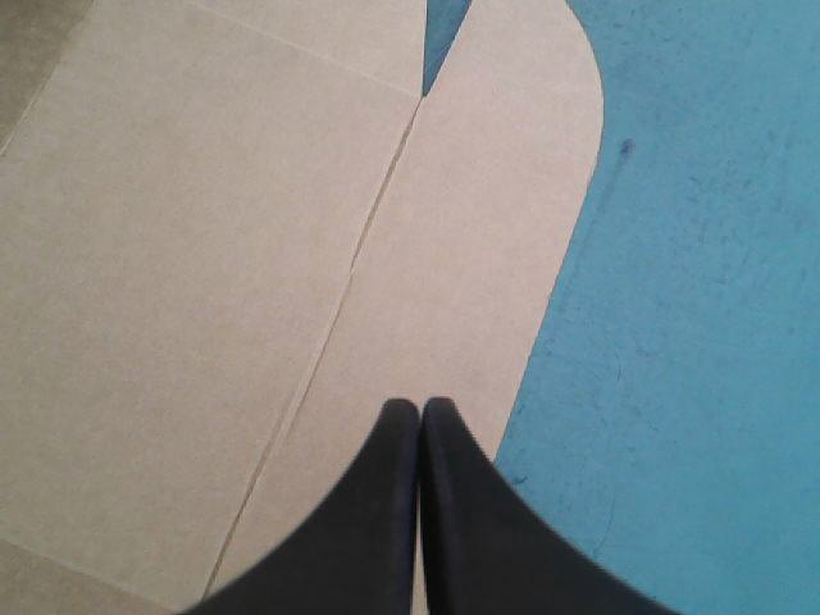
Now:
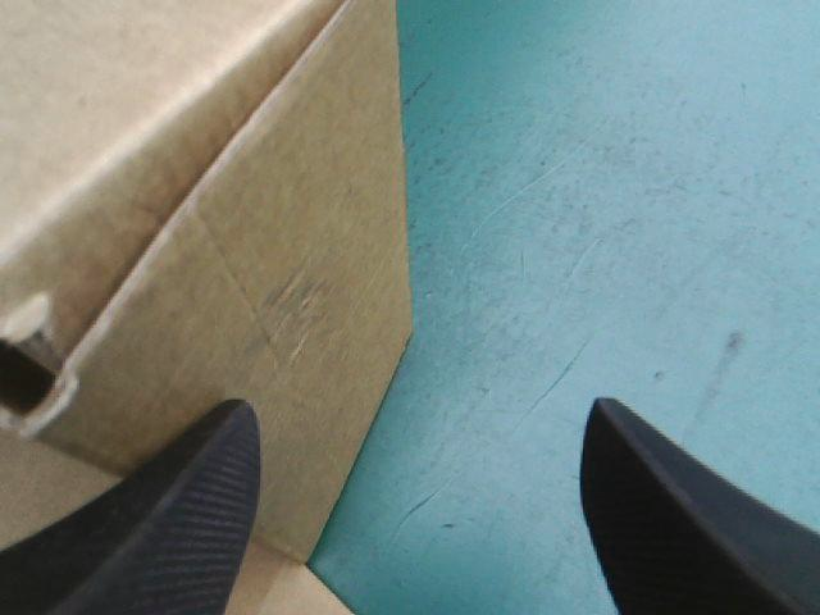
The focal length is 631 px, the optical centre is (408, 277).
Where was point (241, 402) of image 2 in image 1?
on the gripper
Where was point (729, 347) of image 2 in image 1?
[623, 153]
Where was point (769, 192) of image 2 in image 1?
[651, 24]
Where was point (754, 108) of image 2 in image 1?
out of view
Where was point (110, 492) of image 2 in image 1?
on the gripper
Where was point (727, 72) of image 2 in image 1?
out of view
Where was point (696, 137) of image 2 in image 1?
out of view
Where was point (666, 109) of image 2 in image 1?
out of view
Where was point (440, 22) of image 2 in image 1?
out of view
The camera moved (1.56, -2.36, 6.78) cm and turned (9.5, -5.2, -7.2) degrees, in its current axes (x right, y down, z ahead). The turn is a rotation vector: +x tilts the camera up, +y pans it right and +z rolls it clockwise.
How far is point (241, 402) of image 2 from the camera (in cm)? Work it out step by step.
In image 1: it moves with the camera, so can't triangulate
Depth: about 11.6 cm
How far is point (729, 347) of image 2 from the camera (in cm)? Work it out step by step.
In image 1: (623, 153)
Lens distortion: small
Corrected for the turn = (623, 153) rotated by (-9.5, 5.2, 7.2) degrees = (693, 288)
Disparity in y = 288 - 347 = -59 px
Pixels from centre = 288 - 277 = 11 px
Depth = (focal length * move down - pixels from centre * move ahead) / disparity = (631 * (-2.36) - 11 * 6.78) / (-59) = (-1489.16 - 74.58) / (-59) = -1563.74 / (-59) = 26.5 cm
